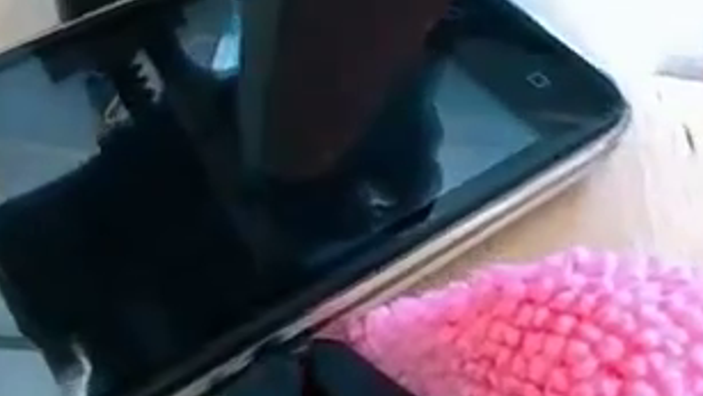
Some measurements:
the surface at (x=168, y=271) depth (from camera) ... 10.0cm
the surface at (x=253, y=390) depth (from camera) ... 8.8cm
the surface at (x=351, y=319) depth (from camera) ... 10.5cm
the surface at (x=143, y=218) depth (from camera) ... 10.4cm
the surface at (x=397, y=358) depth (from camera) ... 9.2cm
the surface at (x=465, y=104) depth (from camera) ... 13.1cm
